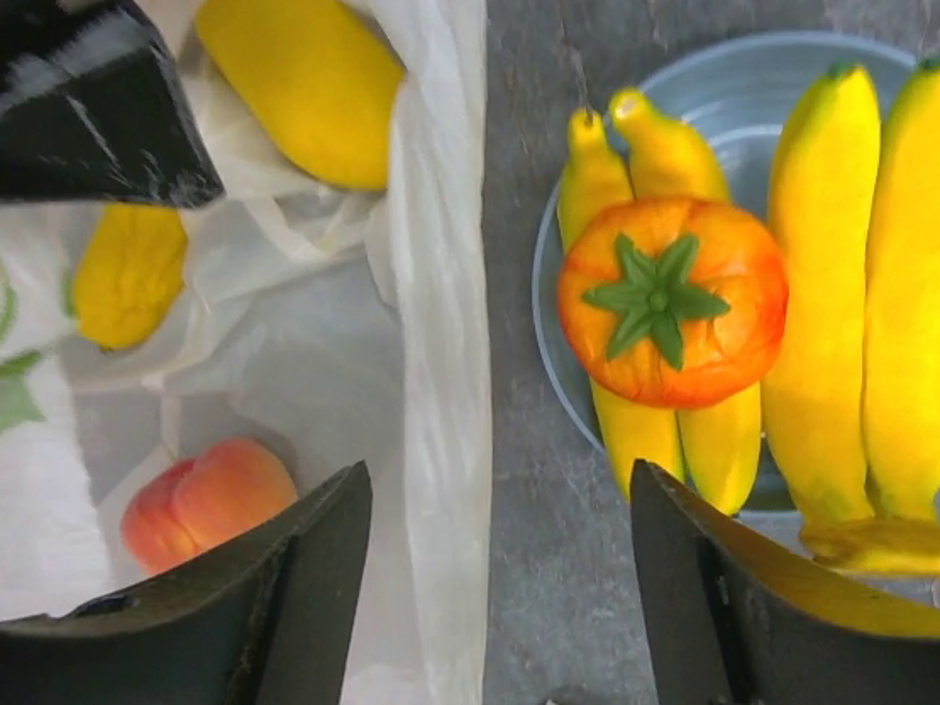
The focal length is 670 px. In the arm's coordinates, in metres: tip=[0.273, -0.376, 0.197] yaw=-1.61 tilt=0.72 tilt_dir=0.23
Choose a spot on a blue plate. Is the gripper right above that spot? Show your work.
Blue plate: pixel (737, 87)
Going straight down, the gripper lands at: (585, 367)
Offset right in the picture ≈ 0.061 m
Offset up in the picture ≈ 0.117 m
Picture right, in the arm's axes = (cos(yaw), sin(yaw)) = (cos(-1.61), sin(-1.61)) = (-0.039, -0.999)
Picture up, in the arm's axes = (-sin(yaw), cos(yaw)) = (0.999, -0.039)
Move = offset right × picture right + offset up × picture up = 0.061 × (-0.039, -0.999) + 0.117 × (0.999, -0.039) = (0.115, -0.066) m
New position = tip + move = (0.273, -0.376) + (0.115, -0.066) = (0.388, -0.442) m
Length of the move = √(0.115² + (-0.066)²) = 0.133 m
Lined up (within 0.02 m)? 0.133 ≥ 0.02, so no
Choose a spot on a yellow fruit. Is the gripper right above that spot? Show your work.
Yellow fruit: pixel (925, 217)
Going straight down, the gripper lands at: (585, 367)
Offset right in the picture ≈ 0.121 m
Offset up in the picture ≈ 0.061 m
Picture right, in the arm's axes = (cos(yaw), sin(yaw)) = (cos(-1.61), sin(-1.61)) = (-0.039, -0.999)
Picture up, in the arm's axes = (-sin(yaw), cos(yaw)) = (0.999, -0.039)
Move = offset right × picture right + offset up × picture up = 0.121 × (-0.039, -0.999) + 0.061 × (0.999, -0.039) = (0.056, -0.123) m
New position = tip + move = (0.273, -0.376) + (0.056, -0.123) = (0.329, -0.499) m
Length of the move = √(0.056² + (-0.123)²) = 0.135 m
Lined up (within 0.02 m)? 0.135 ≥ 0.02, so no
